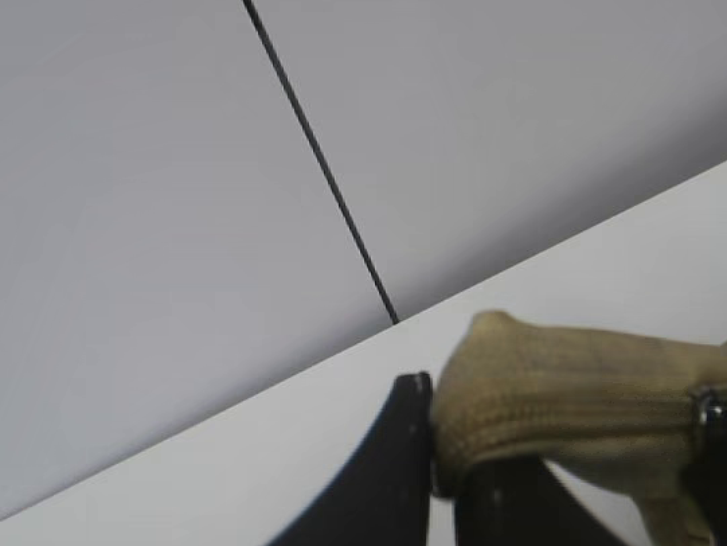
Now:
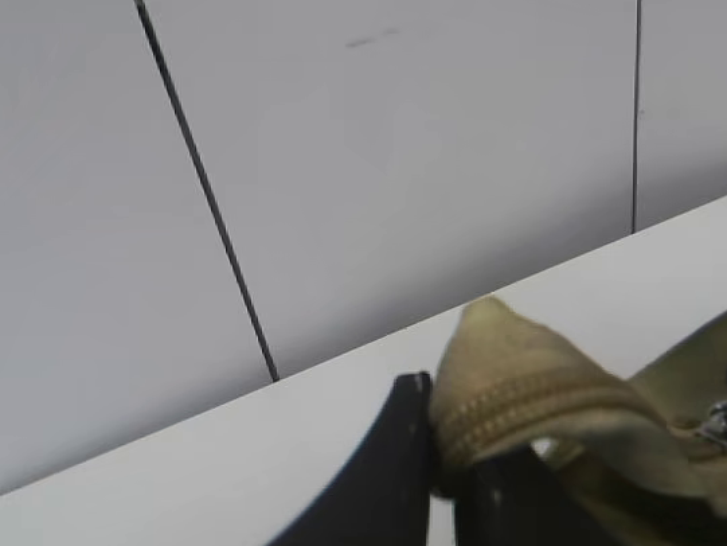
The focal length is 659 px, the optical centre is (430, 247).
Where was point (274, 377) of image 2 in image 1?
[392, 317]
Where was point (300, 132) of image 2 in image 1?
[398, 73]
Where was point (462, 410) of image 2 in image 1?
on the gripper
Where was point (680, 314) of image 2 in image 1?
out of view
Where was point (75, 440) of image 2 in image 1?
[222, 385]
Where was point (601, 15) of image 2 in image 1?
out of view
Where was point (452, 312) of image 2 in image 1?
[565, 242]
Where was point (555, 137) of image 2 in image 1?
[668, 44]
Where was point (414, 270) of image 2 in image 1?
[522, 202]
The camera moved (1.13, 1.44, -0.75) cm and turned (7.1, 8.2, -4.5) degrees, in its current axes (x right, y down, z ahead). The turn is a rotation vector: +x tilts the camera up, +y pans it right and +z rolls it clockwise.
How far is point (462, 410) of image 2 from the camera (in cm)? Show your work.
Match in image 1: it moves with the camera, so can't triangulate
Estimated depth ≈ 9.8 cm
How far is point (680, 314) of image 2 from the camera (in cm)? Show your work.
Match in image 1: out of view, so can't triangulate
Estimated depth ≈ 51.3 cm
